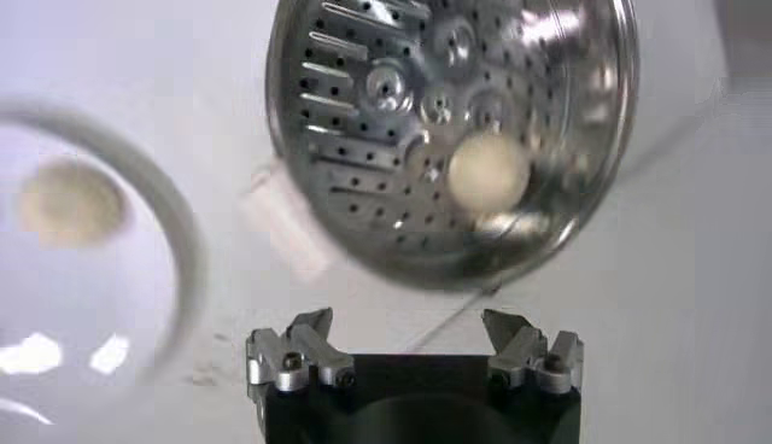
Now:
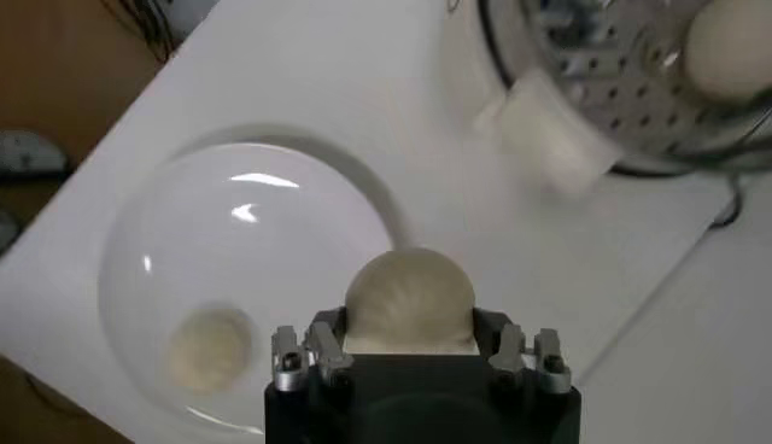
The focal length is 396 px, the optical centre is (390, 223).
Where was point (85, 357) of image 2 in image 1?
out of view
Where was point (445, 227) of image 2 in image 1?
[246, 270]
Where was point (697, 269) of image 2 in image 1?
[470, 321]
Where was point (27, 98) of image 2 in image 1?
out of view
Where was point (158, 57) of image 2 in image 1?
out of view
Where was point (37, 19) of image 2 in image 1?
out of view
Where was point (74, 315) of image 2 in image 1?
out of view
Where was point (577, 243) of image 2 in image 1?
[372, 293]
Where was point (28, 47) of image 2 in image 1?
out of view
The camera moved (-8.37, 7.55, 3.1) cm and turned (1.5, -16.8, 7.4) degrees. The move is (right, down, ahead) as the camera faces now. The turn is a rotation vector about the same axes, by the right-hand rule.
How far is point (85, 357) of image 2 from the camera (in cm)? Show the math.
Match in image 1: out of view, so can't triangulate
Depth: about 43.5 cm
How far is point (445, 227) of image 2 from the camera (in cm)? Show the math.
Match in image 1: (246, 270)
Lens distortion: small
Without the rotation = (246, 270) rotated by (-1.5, 16.8, -7.4) degrees = (375, 288)
Disparity in x = 375 - 445 = -70 px
Pixels from centre = 375 - 390 = -15 px
Depth = (focal length * move right - pixels from centre * move ahead) / disparity = (396 * (-8.37) - (-15) * 3.1) / (-70) = (-3314.52 - (-46.5)) / (-70) = -3268.02 / (-70) = 46.7 cm
